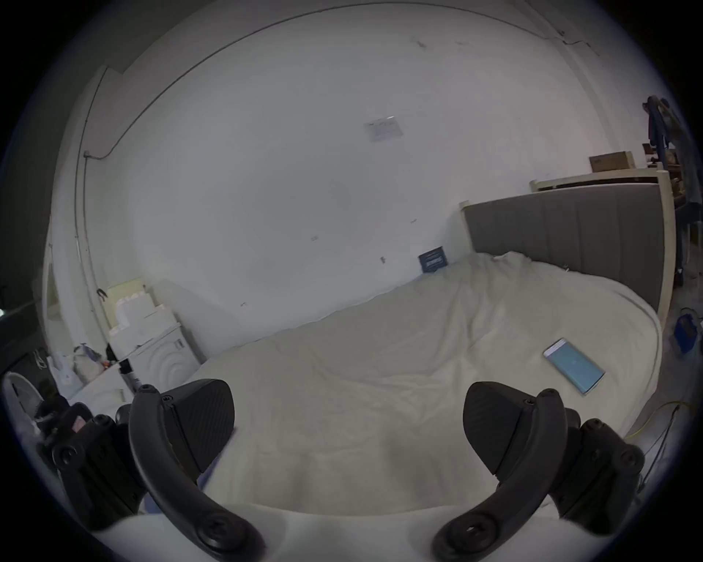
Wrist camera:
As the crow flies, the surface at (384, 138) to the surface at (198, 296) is 173.5 cm.
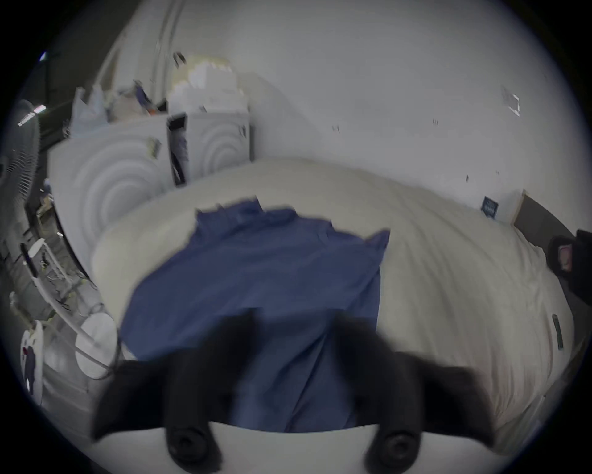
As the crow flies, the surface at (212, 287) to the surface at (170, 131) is 83.4 cm.
